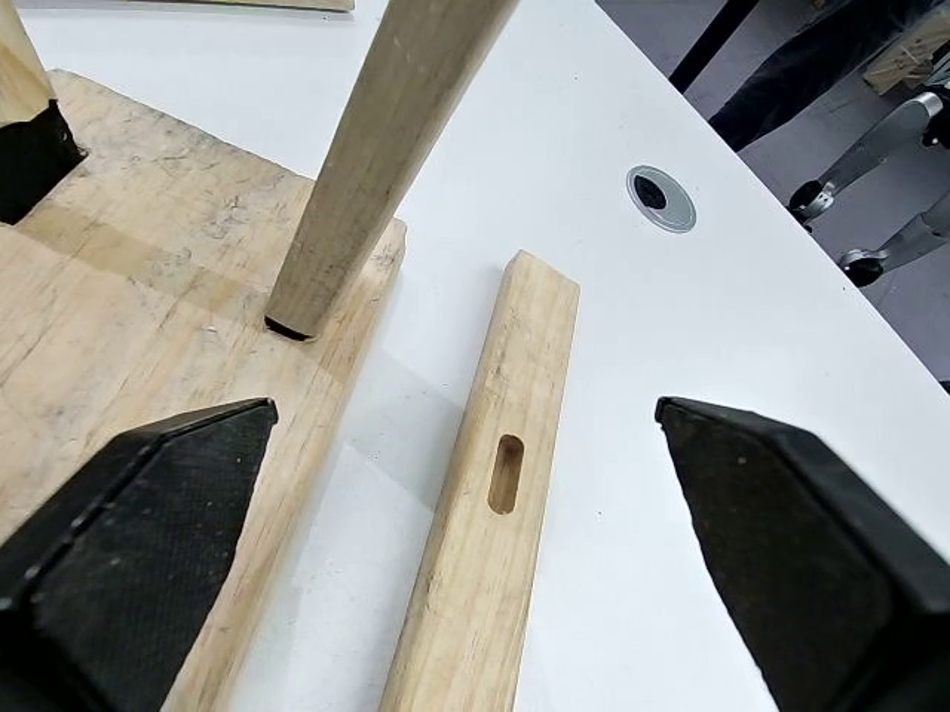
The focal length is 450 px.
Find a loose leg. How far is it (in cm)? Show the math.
Pixel: (498, 491)
Edges: (445, 480), (544, 507)
Size in pixels = sqrt((544 - 445)^2 + (507 - 480)^2) = 103 px
Physical size: about 3.7 cm
Depth = focal length * physical size / size in pixels = 450 * 3.7 / 103 = 16.2 cm
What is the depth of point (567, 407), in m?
0.213
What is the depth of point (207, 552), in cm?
7.5
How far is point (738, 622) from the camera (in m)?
0.071
